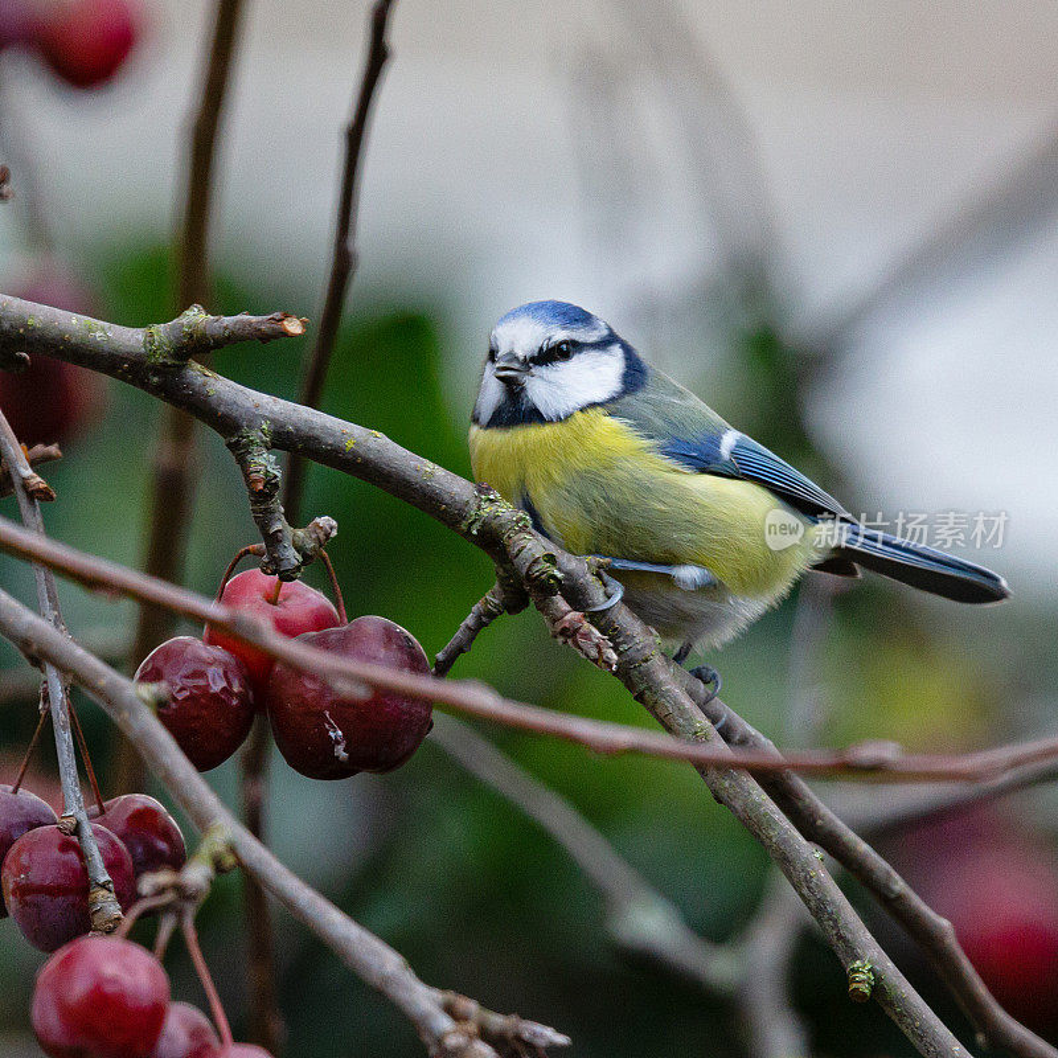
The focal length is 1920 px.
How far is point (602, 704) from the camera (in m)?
0.434
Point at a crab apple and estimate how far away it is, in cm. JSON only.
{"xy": [345, 720], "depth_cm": 27.6}
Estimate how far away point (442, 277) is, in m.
0.521
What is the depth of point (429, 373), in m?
0.474
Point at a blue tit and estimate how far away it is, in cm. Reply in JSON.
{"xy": [668, 484], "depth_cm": 40.4}
